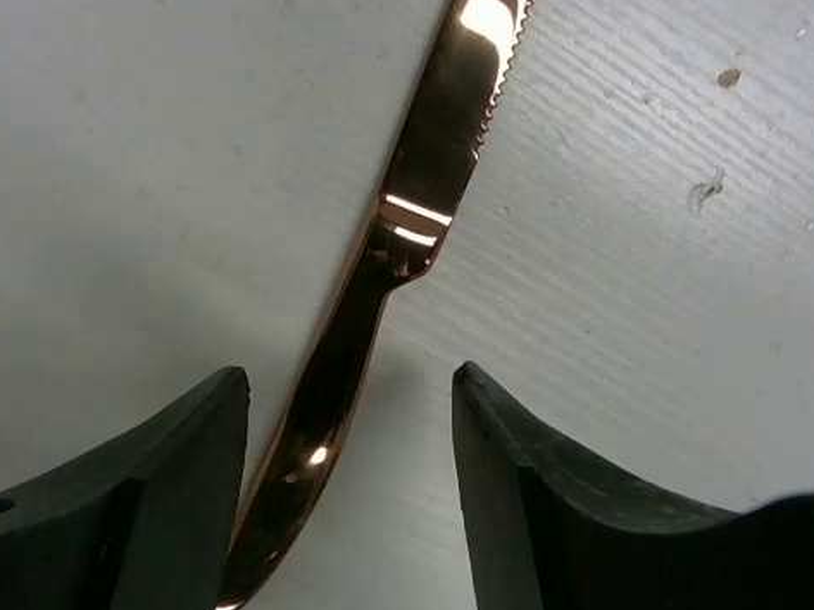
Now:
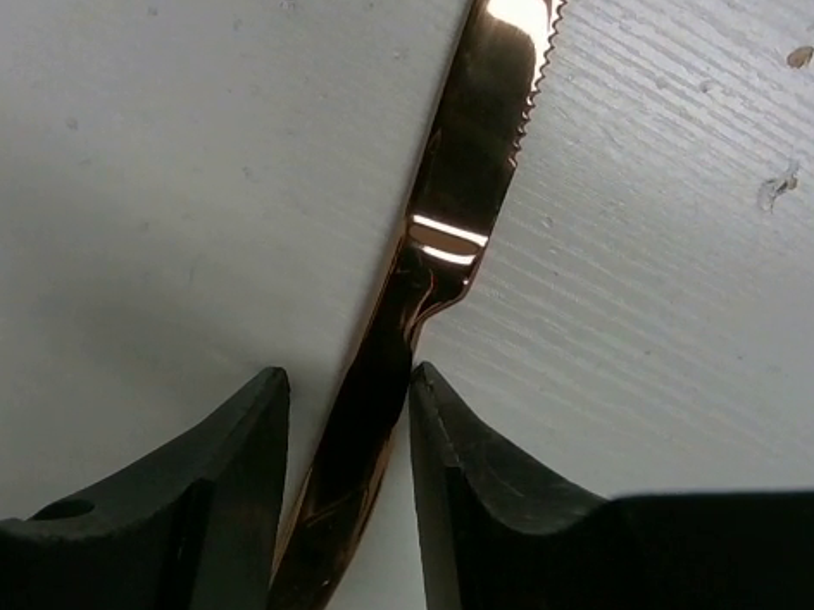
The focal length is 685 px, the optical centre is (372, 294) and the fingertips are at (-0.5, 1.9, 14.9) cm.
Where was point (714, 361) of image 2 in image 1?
[645, 342]
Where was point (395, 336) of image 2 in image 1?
[365, 306]
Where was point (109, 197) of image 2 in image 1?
[109, 166]
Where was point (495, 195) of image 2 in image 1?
[459, 183]
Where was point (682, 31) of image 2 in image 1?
[628, 49]
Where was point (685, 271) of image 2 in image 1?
[622, 260]
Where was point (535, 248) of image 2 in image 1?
[492, 233]
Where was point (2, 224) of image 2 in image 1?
[8, 188]
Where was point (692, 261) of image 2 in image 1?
[629, 251]
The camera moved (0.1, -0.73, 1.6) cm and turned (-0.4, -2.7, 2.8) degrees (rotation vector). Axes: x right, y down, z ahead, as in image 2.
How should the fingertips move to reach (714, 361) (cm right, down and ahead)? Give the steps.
Match in image 1: (645, 342)
Lens distortion: small
Corrected for the turn = (645, 342) rotated by (0.4, 2.7, -2.8) degrees = (685, 324)
Shift in y = 324 - 361 = -37 px
Pixels from centre = 324 - 294 = 30 px
Depth = (focal length · move down - pixels from centre · move ahead) / shift = (685 · (-0.73) - 30 · 1.6) / (-37) = (-500.05 - 48) / (-37) = -548.05 / (-37) = 14.8 cm
Right of the camera = (x - centre x) · depth / focal length = (714 - 372) · 14.8 / 685 = 7.4 cm
Down from the camera = (y - centre y) · depth / focal length = (361 - 294) · 14.8 / 685 = 1.4 cm
Offset = (right, down, depth) - fingertips = (7.4, 1.4, 14.8) - (-0.5, 1.9, 14.9) = (7.9, -0.5, -0.1) cm
Between the fingers? no
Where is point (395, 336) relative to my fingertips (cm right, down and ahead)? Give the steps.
Match in image 1: (365, 306)
Lens distortion: small
Corrected for the turn = (365, 306) rotated by (0.4, 2.7, -2.8) degrees = (398, 301)
Shift in y = 301 - 336 = -35 px
Pixels from centre = 301 - 294 = 7 px
Depth = (focal length · move down - pixels from centre · move ahead) / shift = (685 · (-0.73) - 7 · 1.6) / (-35) = (-500.05 - 11.2) / (-35) = -511.25 / (-35) = 14.6 cm
Right of the camera = (x - centre x) · depth / focal length = (395 - 372) · 14.6 / 685 = 0.5 cm
Down from the camera = (y - centre y) · depth / focal length = (336 - 294) · 14.6 / 685 = 0.9 cm
Offset = (right, down, depth) - fingertips = (0.5, 0.9, 14.6) - (-0.5, 1.9, 14.9) = (1.0, -1.0, -0.3) cm
Between the fingers? maybe
